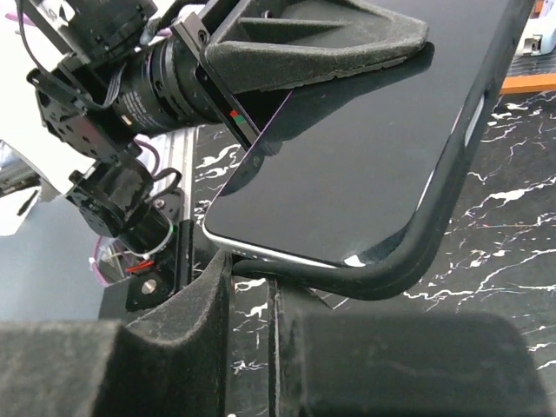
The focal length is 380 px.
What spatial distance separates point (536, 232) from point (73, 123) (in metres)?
0.381

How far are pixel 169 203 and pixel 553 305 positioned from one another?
0.463m

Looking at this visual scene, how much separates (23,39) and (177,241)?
0.290 meters

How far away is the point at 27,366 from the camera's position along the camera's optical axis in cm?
3.0

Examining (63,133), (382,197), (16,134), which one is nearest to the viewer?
(382,197)

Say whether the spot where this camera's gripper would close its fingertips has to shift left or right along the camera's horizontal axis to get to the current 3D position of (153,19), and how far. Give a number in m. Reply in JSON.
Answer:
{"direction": "left", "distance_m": 0.061}

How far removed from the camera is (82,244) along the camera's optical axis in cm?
57.9

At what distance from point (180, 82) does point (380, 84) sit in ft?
0.406

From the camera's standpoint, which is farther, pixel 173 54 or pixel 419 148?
pixel 173 54

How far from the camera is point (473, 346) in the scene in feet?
0.105

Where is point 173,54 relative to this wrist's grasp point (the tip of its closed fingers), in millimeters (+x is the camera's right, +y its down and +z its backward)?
(-46, -102, -53)

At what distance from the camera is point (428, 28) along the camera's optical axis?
0.394 ft

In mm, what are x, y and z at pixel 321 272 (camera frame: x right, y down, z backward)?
(10, 15, -88)

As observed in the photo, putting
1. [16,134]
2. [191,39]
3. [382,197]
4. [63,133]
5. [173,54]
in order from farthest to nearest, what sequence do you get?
[16,134], [63,133], [173,54], [191,39], [382,197]

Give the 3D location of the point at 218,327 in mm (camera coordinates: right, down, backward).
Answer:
(-11, 23, -72)

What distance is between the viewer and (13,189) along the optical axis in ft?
2.602

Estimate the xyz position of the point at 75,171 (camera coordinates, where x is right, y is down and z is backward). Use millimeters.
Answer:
(-207, -38, -380)

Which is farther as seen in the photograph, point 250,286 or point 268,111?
point 268,111

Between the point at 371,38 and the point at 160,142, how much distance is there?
25.04 inches

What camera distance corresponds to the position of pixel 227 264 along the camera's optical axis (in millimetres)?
115

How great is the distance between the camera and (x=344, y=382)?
0.030 metres

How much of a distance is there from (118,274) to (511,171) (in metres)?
0.477

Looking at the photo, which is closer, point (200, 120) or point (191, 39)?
point (191, 39)

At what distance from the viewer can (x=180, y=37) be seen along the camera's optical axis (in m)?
0.155

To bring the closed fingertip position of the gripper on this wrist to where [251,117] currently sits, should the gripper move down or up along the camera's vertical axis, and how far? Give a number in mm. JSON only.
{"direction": "up", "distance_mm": 59}

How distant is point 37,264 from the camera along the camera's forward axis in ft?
1.943

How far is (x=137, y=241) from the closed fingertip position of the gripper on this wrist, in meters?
0.348
